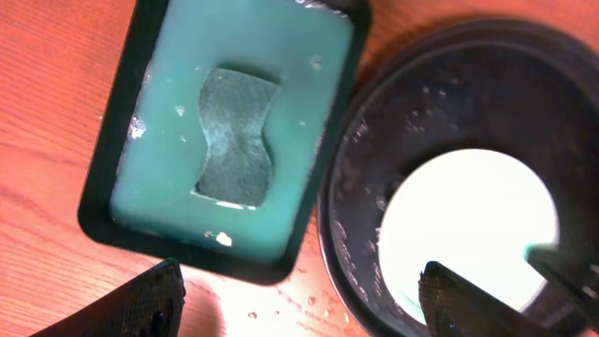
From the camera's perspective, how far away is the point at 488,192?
0.321 meters

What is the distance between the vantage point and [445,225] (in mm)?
319

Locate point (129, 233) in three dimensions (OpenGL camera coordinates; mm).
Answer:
(-157, -59, -276)

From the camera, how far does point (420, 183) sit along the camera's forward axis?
31.3 centimetres

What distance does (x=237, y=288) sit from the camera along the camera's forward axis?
308 millimetres

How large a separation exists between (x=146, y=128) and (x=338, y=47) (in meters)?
0.197

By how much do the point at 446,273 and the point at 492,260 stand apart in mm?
306

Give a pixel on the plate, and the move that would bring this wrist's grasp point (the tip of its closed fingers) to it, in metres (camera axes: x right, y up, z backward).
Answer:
(469, 225), offset (0.180, -0.026, -0.227)

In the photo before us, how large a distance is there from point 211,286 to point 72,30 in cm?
27.3

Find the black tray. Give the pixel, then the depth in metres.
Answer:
(449, 89), 0.305 metres

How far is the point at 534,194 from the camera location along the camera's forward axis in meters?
0.326

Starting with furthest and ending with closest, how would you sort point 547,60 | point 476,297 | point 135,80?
point 547,60, point 135,80, point 476,297

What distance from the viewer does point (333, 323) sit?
1.055ft

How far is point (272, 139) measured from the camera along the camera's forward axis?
0.963 ft

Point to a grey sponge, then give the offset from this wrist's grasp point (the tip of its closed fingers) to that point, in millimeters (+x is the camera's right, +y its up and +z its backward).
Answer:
[238,136], offset (-57, 64, -184)

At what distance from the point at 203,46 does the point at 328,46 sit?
0.387 ft

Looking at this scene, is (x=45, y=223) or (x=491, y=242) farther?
(x=491, y=242)

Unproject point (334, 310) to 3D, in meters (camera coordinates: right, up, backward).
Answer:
(0.035, -0.150, -0.321)

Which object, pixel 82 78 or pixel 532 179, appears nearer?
pixel 82 78

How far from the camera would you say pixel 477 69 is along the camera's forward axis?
305 millimetres
